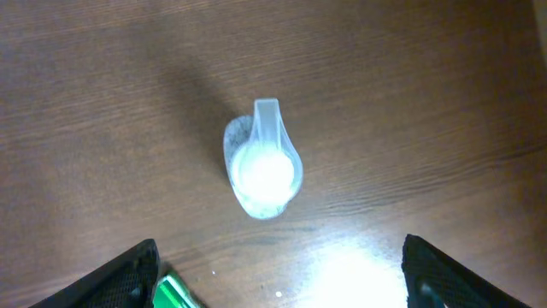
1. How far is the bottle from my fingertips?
0.065 meters
